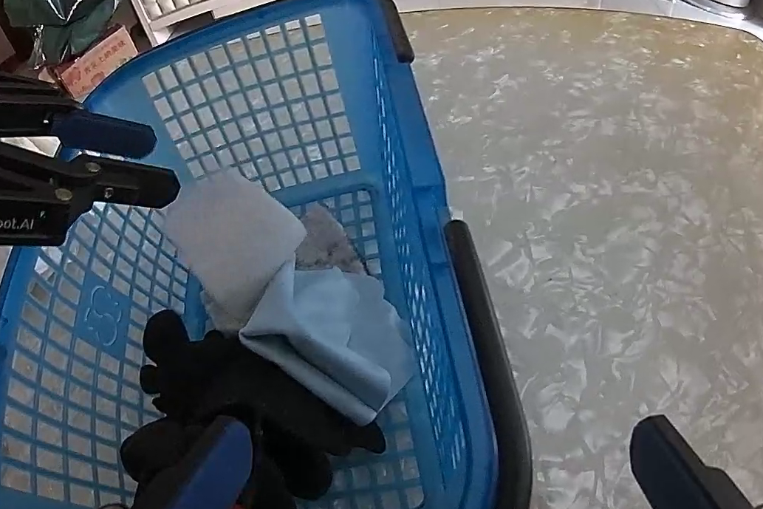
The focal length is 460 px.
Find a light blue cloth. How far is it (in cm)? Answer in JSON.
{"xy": [326, 326], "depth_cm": 20.0}
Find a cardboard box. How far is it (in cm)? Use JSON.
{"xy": [108, 53], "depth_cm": 116.5}
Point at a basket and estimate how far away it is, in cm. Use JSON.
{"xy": [298, 93], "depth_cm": 23.8}
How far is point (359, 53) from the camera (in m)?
0.215
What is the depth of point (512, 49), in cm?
37.6
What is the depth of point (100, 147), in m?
0.167
